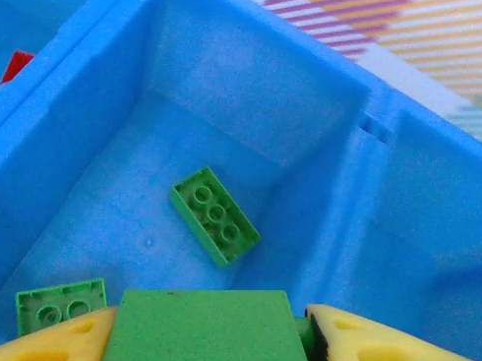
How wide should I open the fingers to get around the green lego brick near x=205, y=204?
3.4cm
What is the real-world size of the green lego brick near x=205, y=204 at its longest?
6.3cm
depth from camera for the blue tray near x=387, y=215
29.7cm
